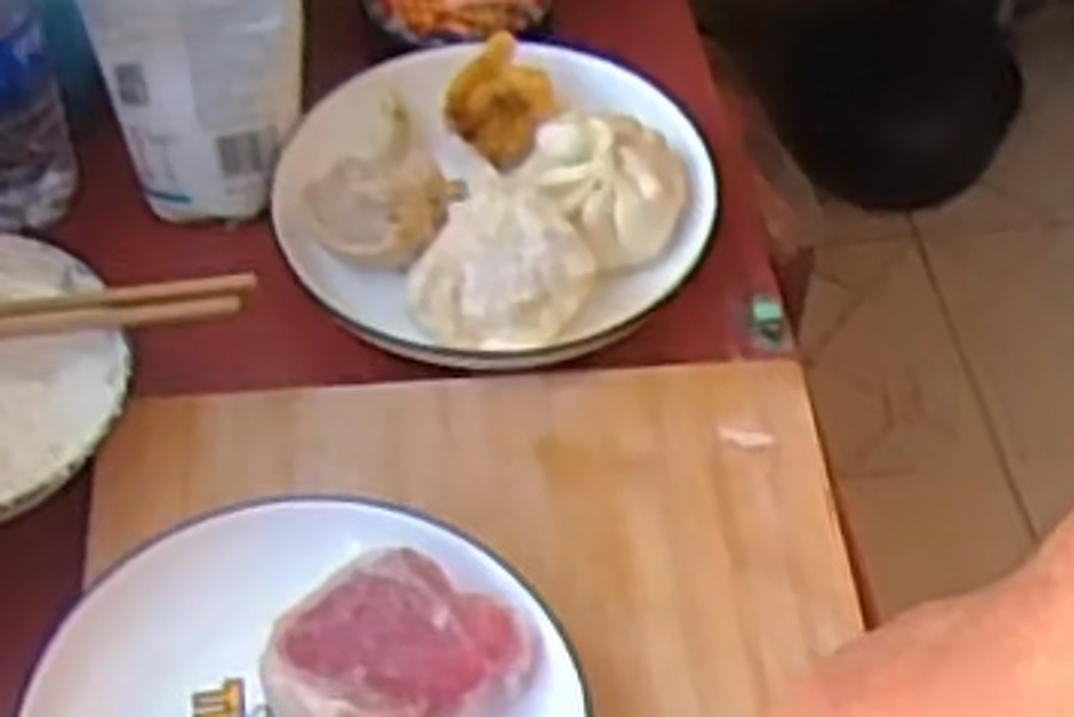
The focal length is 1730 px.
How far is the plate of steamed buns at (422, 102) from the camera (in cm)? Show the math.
Opposite edges: (271, 206), (719, 206)
Actual size ≈ 21.0 cm
Size in pixels = 719 - 271 = 448 px
Depth = focal length * actual size / size in pixels = 1730 * 21.0 / 448 = 81.1 cm
